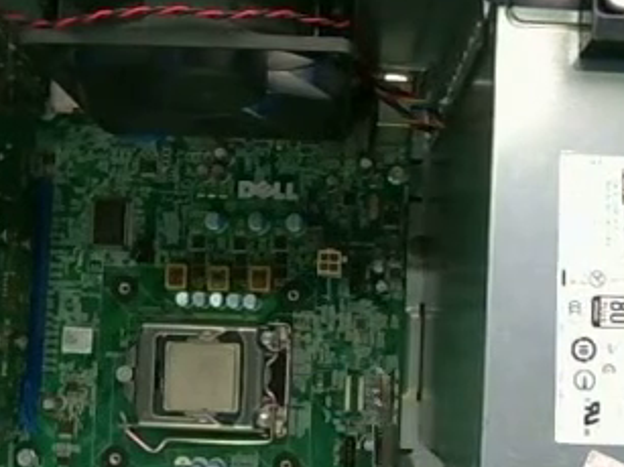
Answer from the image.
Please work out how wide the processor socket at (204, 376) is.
Probably around 4.3 centimeters.
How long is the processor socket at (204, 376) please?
About 6.6 centimeters, I think.
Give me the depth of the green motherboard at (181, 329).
Maybe 35.2 centimeters.
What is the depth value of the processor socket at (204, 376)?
34.9 centimeters or so.
